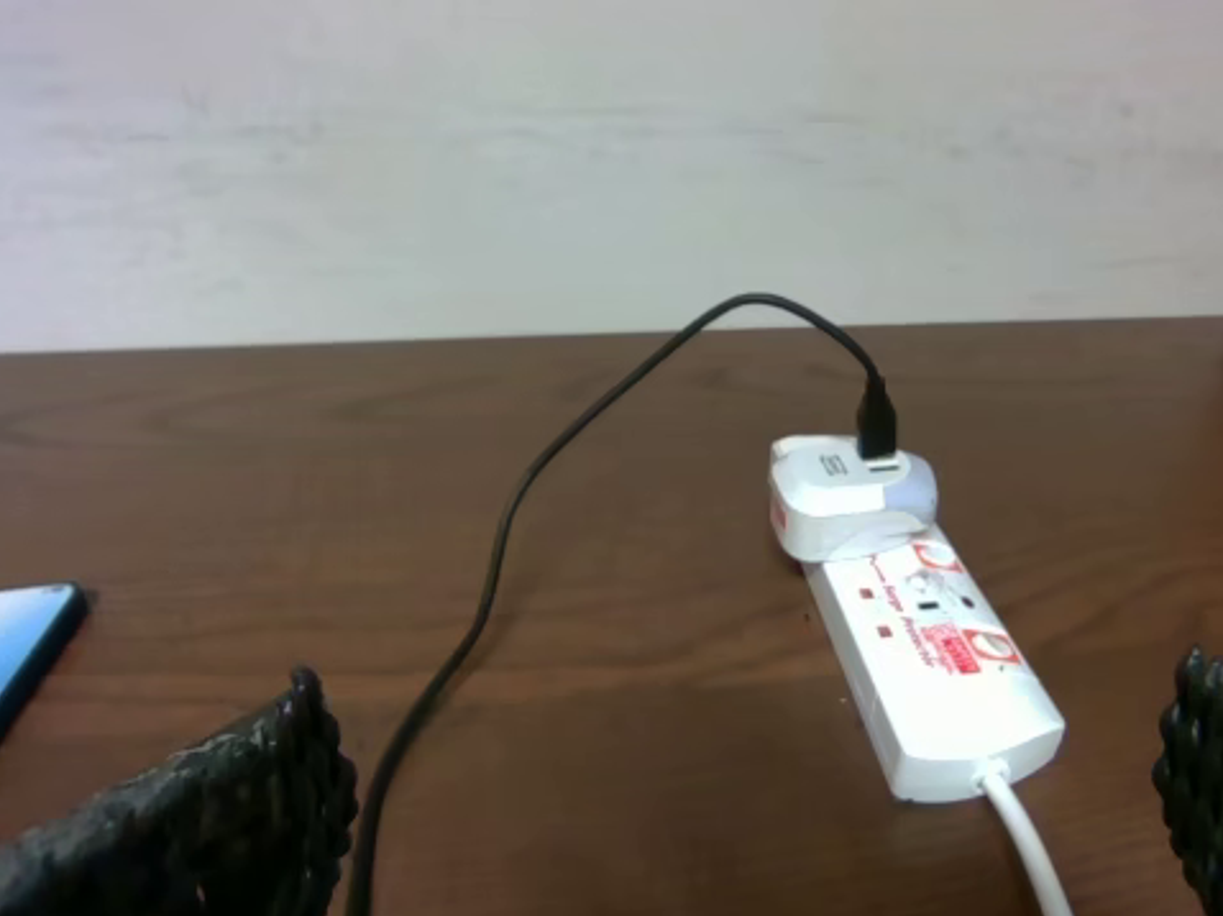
Width-wise, the power strip seen at 960,717 comes in at 0.065 meters.
From the viewpoint of this photo, the phone seen at 1,630 is 0.325 meters away.
